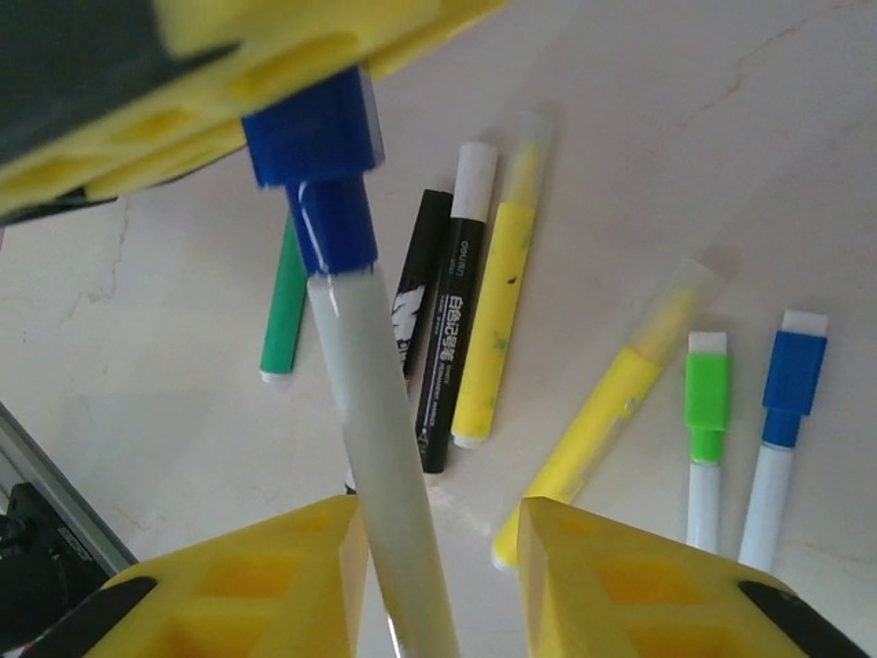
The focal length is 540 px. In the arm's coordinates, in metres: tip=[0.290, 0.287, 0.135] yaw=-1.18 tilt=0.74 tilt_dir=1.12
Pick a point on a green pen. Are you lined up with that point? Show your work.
Green pen: pixel (707, 366)
Going straight down, the gripper lands at: (443, 521)
Error right in the picture ≈ 0.033 m
Error up in the picture ≈ 0.027 m
Picture right, in the arm's axes = (cos(yaw), sin(yaw)) = (cos(-1.18), sin(-1.18)) = (0.381, -0.925)
Picture up, in the arm's axes = (-sin(yaw), cos(yaw)) = (0.925, 0.381)
Move = error right · picture right + error up · picture up = 0.033 · (0.381, -0.925) + 0.027 · (0.925, 0.381) = (0.038, -0.020) m
Target = tip + move = (0.290, 0.287) + (0.038, -0.020) = (0.328, 0.267) m
Length of the move = √(0.038² + (-0.020)²) = 0.043 m
Lined up (within 0.02 m)? 0.043 ≥ 0.02, so no
